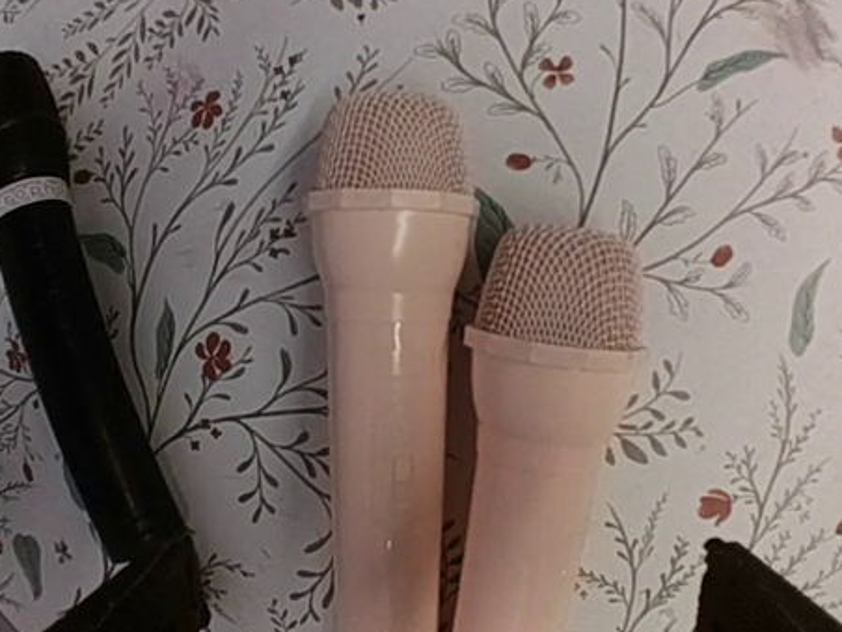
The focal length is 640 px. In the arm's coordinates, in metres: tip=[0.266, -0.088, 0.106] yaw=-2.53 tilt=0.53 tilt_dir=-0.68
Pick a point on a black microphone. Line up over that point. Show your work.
Black microphone: at (49, 310)
Where the gripper would land: (487, 478)
Error right in the picture ≈ -0.153 m
Error up in the picture ≈ 0.044 m
Picture right, in the arm's axes = (cos(yaw), sin(yaw)) = (cos(-2.53), sin(-2.53)) = (-0.819, -0.574)
Picture up, in the arm's axes = (-sin(yaw), cos(yaw)) = (0.574, -0.819)
Move = error right × picture right + error up × picture up = -0.153 × (-0.819, -0.574) + 0.044 × (0.574, -0.819) = (0.151, 0.052) m
New position = tip + move = (0.266, -0.088) + (0.151, 0.052) = (0.417, -0.036) m
Length of the move = √(0.151² + 0.052²) = 0.160 m
Lined up to begin with (within 0.02 m)? 0.160 ≥ 0.02, so no
